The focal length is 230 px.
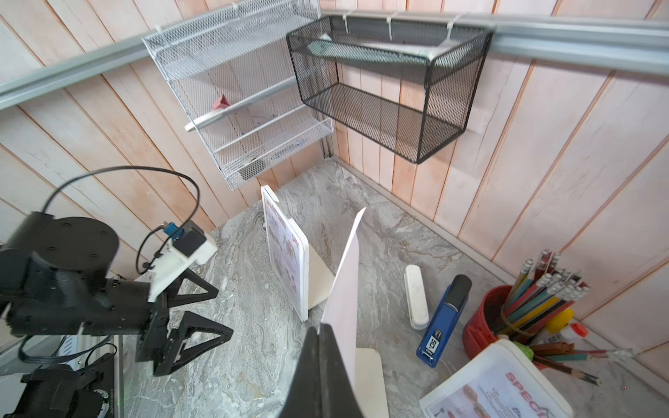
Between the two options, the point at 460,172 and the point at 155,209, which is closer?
the point at 460,172

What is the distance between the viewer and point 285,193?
75.2 cm

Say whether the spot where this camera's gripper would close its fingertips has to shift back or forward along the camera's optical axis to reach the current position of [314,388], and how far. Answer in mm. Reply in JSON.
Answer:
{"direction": "back", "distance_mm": 31}

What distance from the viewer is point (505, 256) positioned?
18.60 inches

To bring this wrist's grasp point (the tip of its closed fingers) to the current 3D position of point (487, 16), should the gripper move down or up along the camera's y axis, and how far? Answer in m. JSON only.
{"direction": "up", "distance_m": 0.274}

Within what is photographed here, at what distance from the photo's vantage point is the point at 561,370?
262 millimetres

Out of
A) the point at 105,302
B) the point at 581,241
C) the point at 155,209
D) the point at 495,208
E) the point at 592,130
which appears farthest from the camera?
the point at 155,209

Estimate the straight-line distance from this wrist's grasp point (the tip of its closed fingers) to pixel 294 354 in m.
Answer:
0.416

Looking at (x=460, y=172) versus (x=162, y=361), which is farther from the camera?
(x=460, y=172)

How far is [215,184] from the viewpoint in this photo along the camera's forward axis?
0.671 meters

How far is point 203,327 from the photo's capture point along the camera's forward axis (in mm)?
281

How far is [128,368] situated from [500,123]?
0.832 metres

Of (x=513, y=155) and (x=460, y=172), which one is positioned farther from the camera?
(x=460, y=172)

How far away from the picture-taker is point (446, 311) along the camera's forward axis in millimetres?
398

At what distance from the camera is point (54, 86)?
15.80 inches

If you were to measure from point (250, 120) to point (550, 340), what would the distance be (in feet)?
2.132

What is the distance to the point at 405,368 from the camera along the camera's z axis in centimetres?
39.9

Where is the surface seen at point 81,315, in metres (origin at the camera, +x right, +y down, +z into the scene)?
(-0.236, 0.100, 0.229)

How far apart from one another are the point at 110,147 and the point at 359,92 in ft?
1.802

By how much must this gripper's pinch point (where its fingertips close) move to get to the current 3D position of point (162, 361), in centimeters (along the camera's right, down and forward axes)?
(-17.9, 11.3, 16.8)

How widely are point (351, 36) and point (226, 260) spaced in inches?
22.56

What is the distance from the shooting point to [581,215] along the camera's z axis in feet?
1.110

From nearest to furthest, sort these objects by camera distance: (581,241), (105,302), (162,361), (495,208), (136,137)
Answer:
1. (105,302)
2. (162,361)
3. (581,241)
4. (495,208)
5. (136,137)

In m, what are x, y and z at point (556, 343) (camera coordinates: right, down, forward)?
(0.283, 0.154, 0.280)

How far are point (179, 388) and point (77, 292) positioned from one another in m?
0.347

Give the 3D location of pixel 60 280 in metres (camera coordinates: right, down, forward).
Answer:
(-0.232, 0.062, 0.208)

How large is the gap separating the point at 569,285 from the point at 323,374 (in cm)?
34.2
